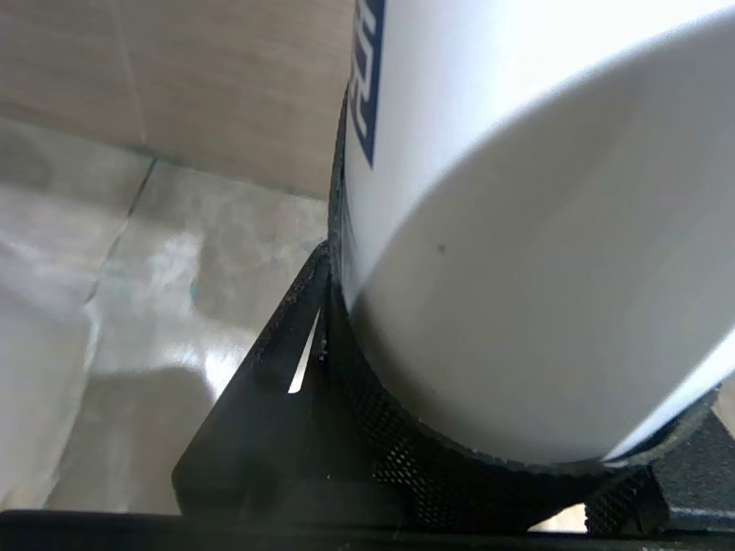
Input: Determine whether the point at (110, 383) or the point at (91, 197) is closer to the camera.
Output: the point at (110, 383)
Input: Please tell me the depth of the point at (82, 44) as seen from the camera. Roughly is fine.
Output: 35 centimeters
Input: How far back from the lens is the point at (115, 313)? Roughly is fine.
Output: 37 centimeters
